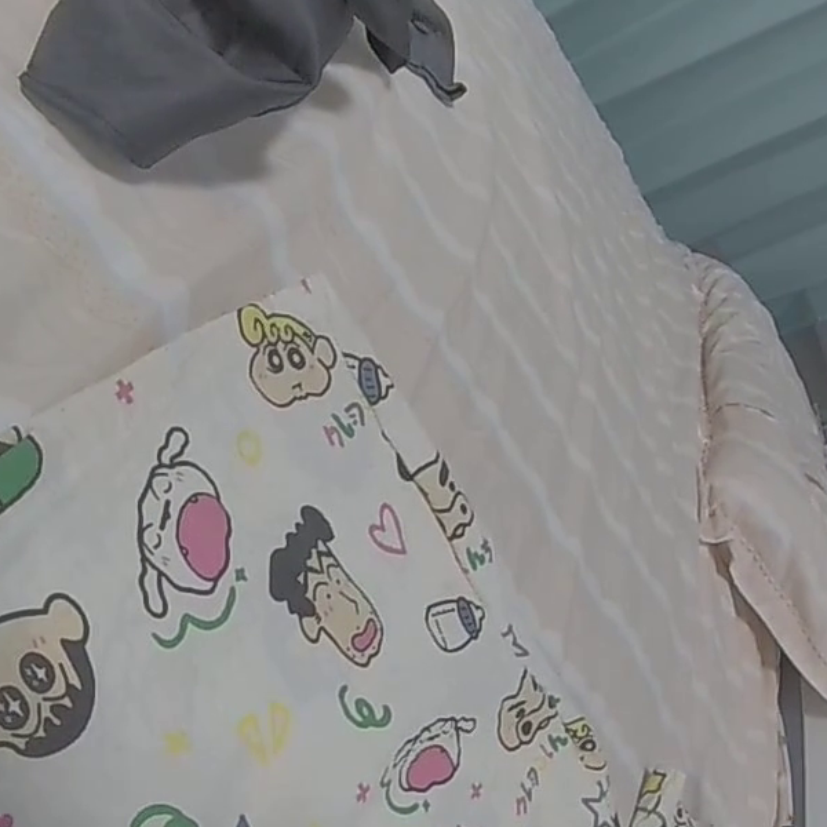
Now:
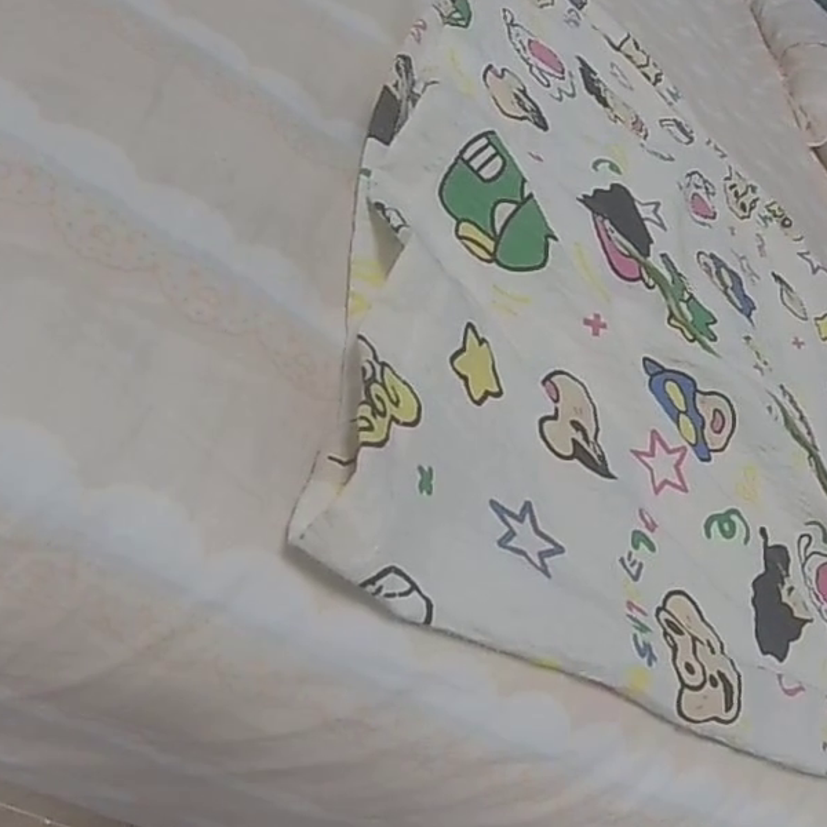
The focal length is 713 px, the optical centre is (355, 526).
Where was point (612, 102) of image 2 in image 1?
[328, 603]
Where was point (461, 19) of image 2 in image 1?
out of view
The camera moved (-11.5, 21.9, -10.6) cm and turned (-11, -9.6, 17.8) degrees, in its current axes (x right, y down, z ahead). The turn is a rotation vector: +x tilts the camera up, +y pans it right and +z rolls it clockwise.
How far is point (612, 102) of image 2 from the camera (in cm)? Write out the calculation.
Match in image 1: (328, 603)
Lens distortion: too large to triangulate
Depth ≈ 36.0 cm
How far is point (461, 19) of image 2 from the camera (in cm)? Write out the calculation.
Match in image 1: out of view, so can't triangulate
Depth ≈ 28.8 cm
